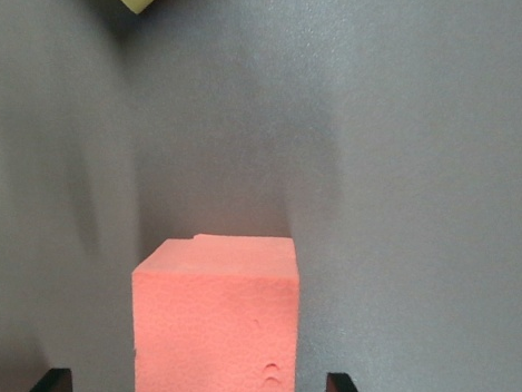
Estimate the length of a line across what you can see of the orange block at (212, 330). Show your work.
True span ≈ 5.8 cm
Opposite edges: (135, 328), (296, 333)
Apparent span = sqrt((296 - 135)^2 + (333 - 328)^2) = 161 px
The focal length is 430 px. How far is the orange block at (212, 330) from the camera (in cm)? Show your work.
Depth = focal length * true span / apparent span = 430 * 5.8 / 161 = 15.5 cm
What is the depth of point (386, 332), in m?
0.213
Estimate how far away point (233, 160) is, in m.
0.204
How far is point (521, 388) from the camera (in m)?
0.213
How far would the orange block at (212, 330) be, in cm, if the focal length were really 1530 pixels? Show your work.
Depth = focal length * true span / apparent span = 1530 * 5.8 / 161 = 55.1 cm
